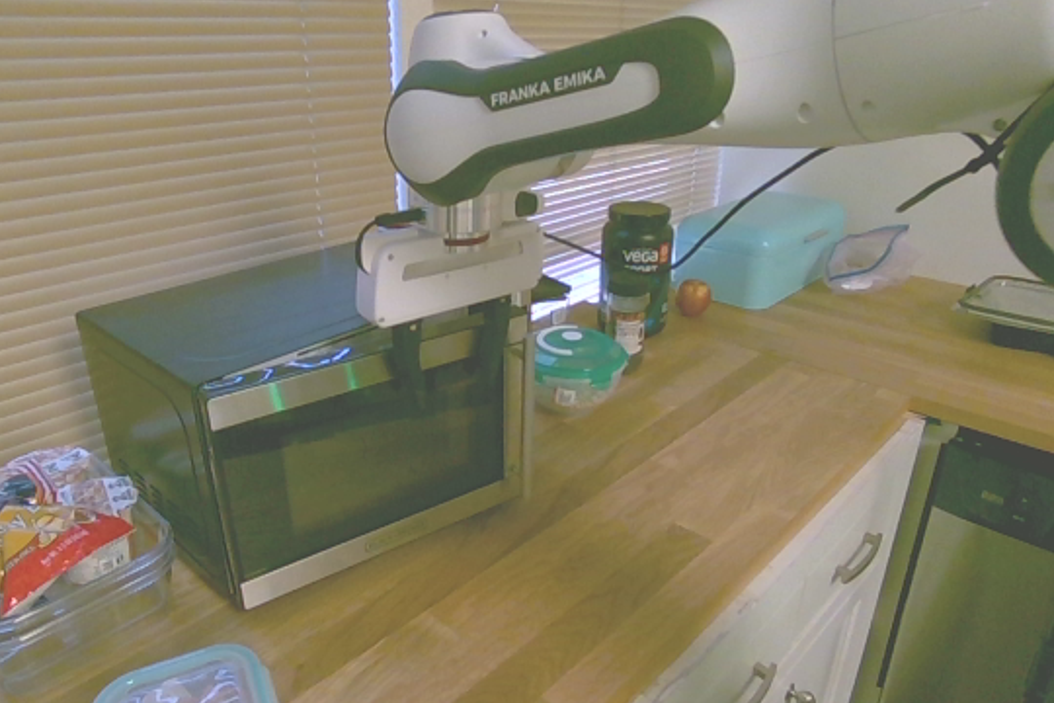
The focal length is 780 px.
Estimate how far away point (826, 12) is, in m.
0.394
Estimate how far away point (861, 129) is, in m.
0.423
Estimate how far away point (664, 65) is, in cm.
42.4
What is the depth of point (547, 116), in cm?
47.5
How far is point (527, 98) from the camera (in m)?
0.478
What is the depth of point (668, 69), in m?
0.424
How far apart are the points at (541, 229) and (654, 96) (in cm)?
32.0
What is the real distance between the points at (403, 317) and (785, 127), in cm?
36.1
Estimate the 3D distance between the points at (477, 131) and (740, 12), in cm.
17.0
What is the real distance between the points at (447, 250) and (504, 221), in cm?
5.7
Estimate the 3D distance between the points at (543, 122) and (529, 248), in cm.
28.5
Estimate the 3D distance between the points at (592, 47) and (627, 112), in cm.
4.3
